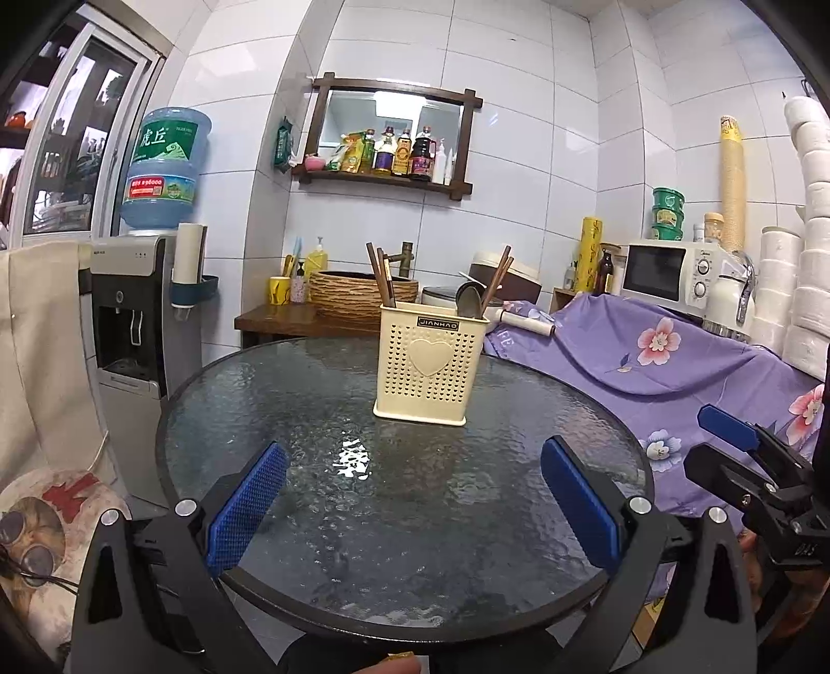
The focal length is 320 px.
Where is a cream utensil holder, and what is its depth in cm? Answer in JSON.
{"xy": [430, 349], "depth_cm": 41.3}
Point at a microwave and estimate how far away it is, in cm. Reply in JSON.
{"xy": [673, 275], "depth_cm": 79.6}
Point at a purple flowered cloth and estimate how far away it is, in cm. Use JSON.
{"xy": [647, 363], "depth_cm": 75.7}
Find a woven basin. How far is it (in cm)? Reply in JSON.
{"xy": [347, 296], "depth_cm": 94.6}
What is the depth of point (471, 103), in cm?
112.3
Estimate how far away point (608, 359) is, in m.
0.888
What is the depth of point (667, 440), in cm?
57.3
